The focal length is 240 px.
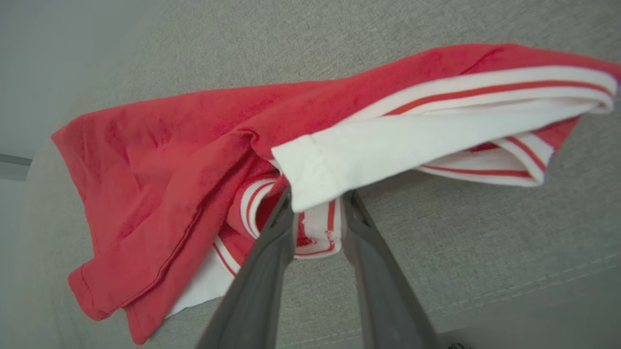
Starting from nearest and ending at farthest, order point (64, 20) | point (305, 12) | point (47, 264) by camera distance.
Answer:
point (305, 12), point (47, 264), point (64, 20)

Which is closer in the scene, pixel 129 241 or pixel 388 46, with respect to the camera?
pixel 388 46

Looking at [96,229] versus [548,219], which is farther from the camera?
[96,229]

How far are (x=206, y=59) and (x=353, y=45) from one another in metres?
0.142

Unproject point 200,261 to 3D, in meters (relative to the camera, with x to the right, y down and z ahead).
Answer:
(-0.078, 0.063, 0.172)

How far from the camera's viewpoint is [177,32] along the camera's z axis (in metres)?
0.258

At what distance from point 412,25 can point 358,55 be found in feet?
0.115

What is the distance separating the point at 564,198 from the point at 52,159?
0.612 metres

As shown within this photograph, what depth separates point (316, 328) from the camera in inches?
6.20

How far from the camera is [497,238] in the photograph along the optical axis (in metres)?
0.120

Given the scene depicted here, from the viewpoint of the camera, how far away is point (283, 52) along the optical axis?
0.182m

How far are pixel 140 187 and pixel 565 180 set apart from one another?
0.956 feet

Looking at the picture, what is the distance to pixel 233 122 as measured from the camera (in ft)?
0.512

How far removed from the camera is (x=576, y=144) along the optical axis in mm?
107

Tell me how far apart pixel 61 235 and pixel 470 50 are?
18.63 inches

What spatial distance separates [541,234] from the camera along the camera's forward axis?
11.3cm

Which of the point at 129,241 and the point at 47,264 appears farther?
the point at 47,264

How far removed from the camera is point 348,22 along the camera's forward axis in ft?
0.532

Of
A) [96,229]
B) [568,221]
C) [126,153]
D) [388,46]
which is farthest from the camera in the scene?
[96,229]

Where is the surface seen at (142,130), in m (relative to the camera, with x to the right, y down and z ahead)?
(-0.130, -0.034, 0.184)

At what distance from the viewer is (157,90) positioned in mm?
250

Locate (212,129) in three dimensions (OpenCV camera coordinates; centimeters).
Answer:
(-6.5, -3.0, 16.3)

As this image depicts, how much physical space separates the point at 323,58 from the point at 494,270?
0.162 metres
